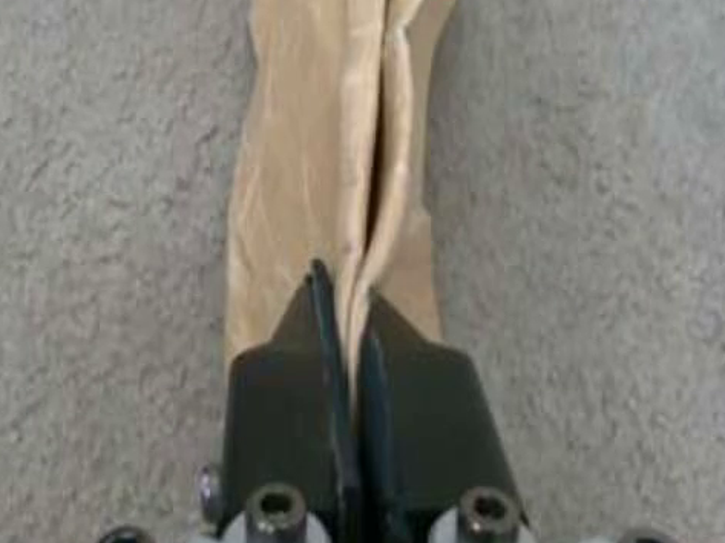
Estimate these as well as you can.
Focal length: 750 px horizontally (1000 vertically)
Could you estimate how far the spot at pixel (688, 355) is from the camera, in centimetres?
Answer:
around 18 cm
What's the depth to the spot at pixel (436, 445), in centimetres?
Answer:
around 10 cm
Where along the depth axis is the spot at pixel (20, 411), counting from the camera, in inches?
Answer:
around 6 in
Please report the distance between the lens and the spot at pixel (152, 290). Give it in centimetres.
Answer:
around 17 cm
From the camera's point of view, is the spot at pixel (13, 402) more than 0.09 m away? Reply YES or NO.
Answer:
YES
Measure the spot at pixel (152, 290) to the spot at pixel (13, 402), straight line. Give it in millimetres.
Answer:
around 37 mm
